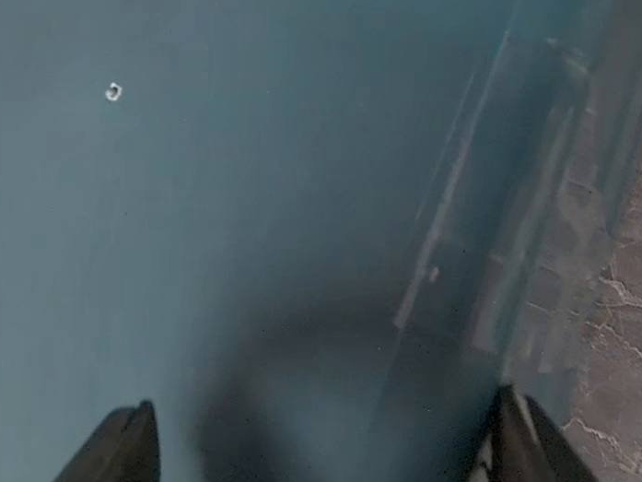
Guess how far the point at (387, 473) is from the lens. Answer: 9.4 centimeters
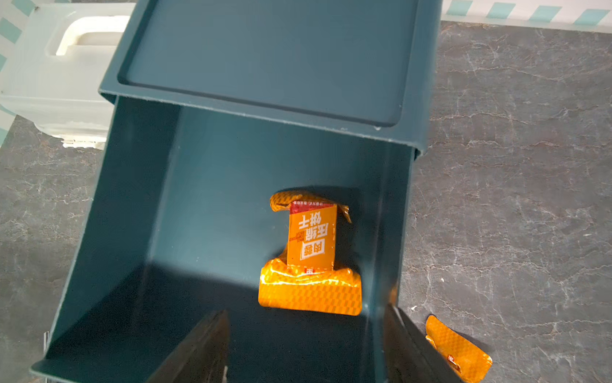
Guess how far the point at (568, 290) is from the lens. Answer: 28.8 centimeters
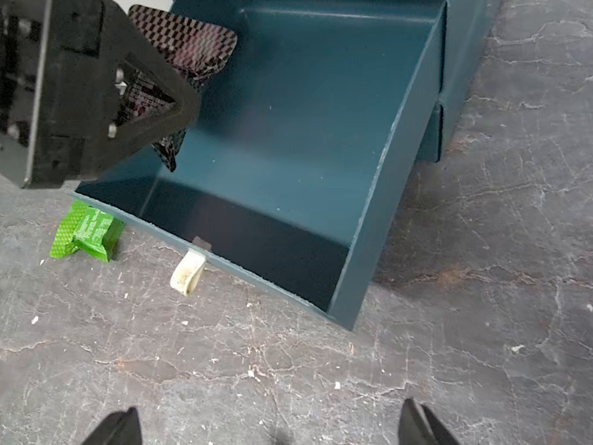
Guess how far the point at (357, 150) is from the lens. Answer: 25.8 centimeters
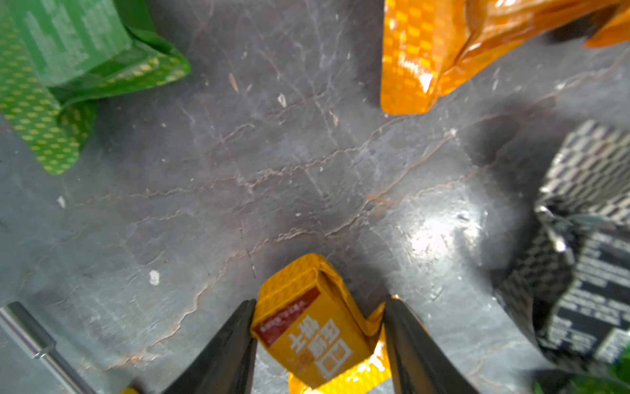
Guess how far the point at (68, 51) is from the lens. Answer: 7.8 centimeters
